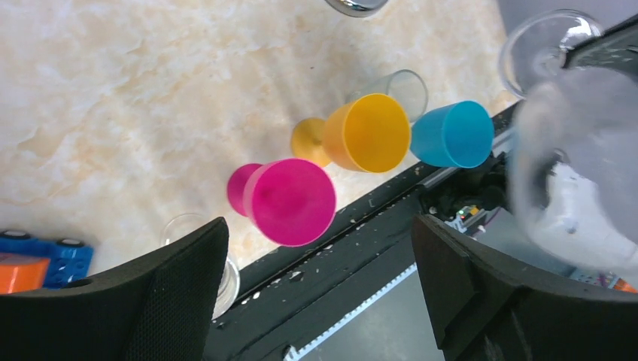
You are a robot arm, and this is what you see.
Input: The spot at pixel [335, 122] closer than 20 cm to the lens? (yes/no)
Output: no
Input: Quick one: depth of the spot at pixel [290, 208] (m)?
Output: 0.309
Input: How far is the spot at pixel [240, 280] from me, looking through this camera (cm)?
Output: 45.3
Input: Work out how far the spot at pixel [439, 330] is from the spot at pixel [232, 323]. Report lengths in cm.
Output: 39.4
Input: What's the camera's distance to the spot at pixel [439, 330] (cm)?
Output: 11.5
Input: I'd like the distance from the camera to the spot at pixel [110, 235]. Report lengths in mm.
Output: 380
